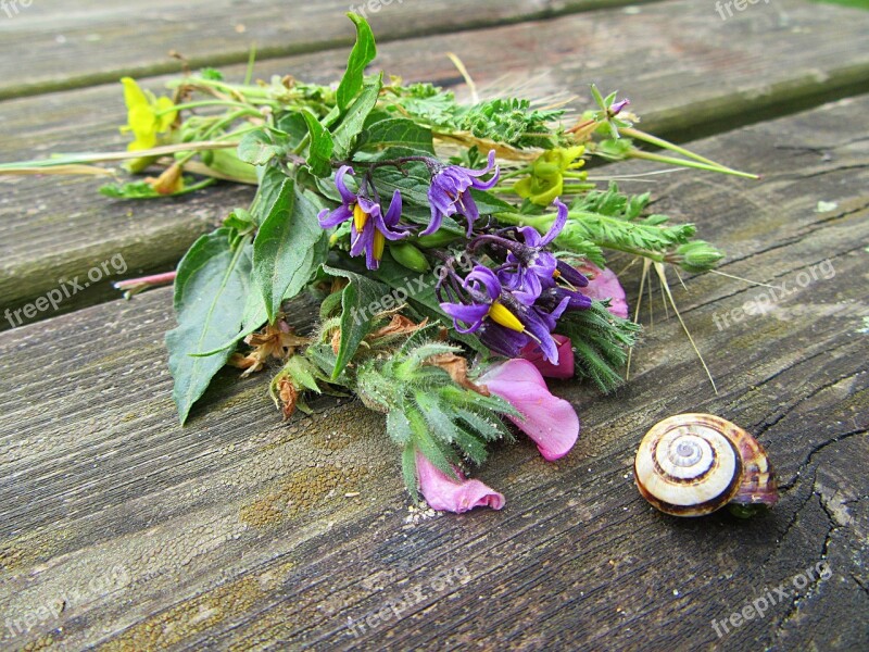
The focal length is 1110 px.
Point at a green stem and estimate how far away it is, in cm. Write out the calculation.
Location: (688, 163)
Opposite edges: (628, 152), (759, 177)
Apparent size = √((759 - 628)² + (177 - 152)²) = 133 px
True size ≈ 2.3 cm
Depth = focal length × true size / apparent size = 1110 × 2.3 / 133 = 19.2 cm
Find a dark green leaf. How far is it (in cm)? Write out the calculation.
Location: (205, 312)
Opposite edges: (181, 423), (227, 229)
Apparent size = √((227 - 181)² + (423 - 229)²) = 199 px
True size ≈ 3.2 cm
Depth = focal length × true size / apparent size = 1110 × 3.2 / 199 = 17.8 cm
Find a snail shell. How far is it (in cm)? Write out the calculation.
Location: (702, 466)
Opposite edges: (634, 460), (773, 475)
Apparent size = √((773 - 634)² + (475 - 460)²) = 140 px
True size ≈ 1.9 cm
Depth = focal length × true size / apparent size = 1110 × 1.9 / 140 = 15.1 cm
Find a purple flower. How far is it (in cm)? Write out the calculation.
Location: (502, 316)
Opposite edges: (453, 292), (557, 347)
Apparent size = √((557 - 453)² + (347 - 292)²) = 118 px
True size ≈ 1.7 cm
Depth = focal length × true size / apparent size = 1110 × 1.7 / 118 = 16.0 cm
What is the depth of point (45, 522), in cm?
15.6
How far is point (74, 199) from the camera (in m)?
0.22
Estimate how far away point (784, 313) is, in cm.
18.7
